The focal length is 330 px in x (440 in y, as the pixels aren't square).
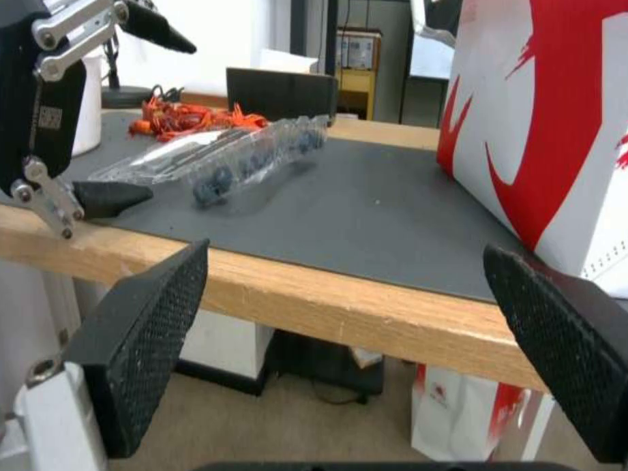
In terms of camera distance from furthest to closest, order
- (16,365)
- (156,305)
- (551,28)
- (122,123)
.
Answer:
(16,365)
(122,123)
(551,28)
(156,305)

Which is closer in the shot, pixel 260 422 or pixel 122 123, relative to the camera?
pixel 122 123

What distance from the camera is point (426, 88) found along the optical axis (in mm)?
2486

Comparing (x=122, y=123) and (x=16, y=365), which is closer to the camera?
(x=122, y=123)

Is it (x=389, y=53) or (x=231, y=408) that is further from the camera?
(x=389, y=53)

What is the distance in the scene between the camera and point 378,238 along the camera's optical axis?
28.3 cm

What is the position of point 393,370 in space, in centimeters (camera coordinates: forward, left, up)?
(129.7, -31.5, -40.2)

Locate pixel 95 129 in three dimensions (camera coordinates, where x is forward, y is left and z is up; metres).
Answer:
(0.439, 0.292, 0.106)

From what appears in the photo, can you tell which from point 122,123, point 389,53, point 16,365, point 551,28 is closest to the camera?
point 551,28

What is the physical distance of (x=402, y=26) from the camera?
246.0 centimetres

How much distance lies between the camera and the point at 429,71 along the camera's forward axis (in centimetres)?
225.6

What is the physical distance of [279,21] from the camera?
3.322ft

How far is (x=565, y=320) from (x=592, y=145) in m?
0.186

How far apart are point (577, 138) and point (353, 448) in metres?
0.987

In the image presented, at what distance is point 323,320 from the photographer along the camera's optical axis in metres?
0.211

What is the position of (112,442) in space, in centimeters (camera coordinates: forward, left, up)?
(7.0, 4.3, -3.3)

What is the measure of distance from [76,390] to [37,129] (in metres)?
0.201

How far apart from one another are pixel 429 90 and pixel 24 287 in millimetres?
2480

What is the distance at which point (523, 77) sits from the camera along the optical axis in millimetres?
263

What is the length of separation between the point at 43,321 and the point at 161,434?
17.49 inches

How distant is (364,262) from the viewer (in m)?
0.249

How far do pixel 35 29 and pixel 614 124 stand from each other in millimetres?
332

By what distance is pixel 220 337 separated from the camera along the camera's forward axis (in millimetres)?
1141
